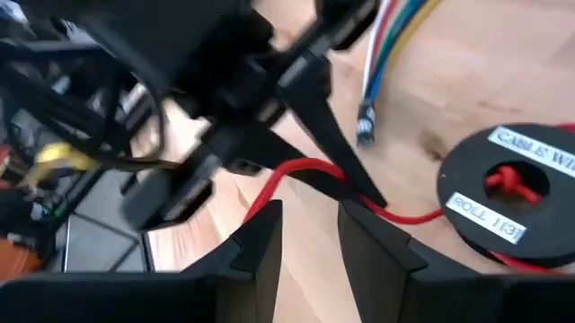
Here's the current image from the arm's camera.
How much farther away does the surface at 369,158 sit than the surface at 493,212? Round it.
Around 4 inches.
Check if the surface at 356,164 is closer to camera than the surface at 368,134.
Yes.
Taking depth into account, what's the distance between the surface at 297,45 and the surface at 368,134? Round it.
Around 4 inches.
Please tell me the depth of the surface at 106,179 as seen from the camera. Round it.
Around 22 inches.
